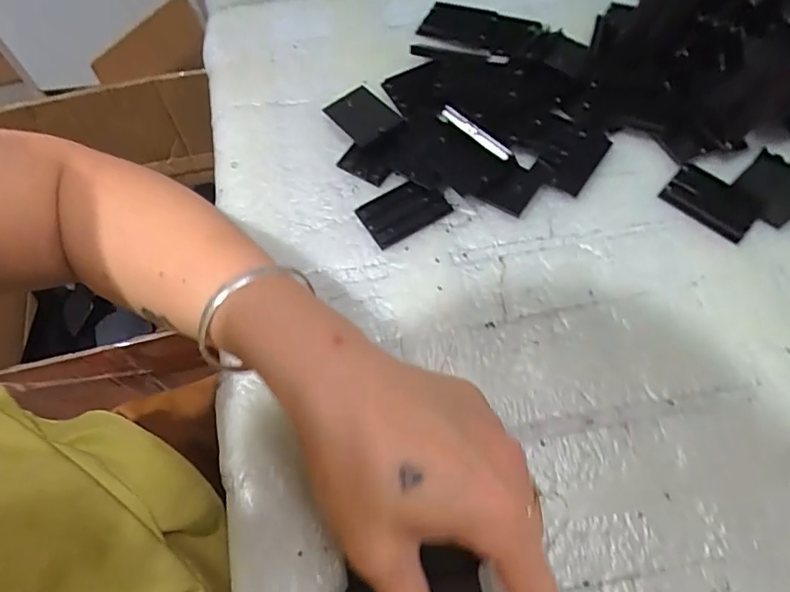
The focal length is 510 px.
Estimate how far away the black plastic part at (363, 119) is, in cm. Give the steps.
Edge pixels: (322, 109), (402, 119)
Physical span ≈ 5.6 cm
Span in pixels = √((402 - 322)² + (119 - 109)²) = 81 px
Depth = focal length × physical span / span in pixels = 510 × 5.6 / 81 = 35.3 cm
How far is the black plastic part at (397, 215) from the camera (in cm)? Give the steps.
Edge pixels: (368, 231), (440, 192)
Physical span ≈ 5.4 cm
Span in pixels = √((440 - 368)² + (231 - 192)²) = 82 px
Depth = focal length × physical span / span in pixels = 510 × 5.4 / 82 = 33.6 cm
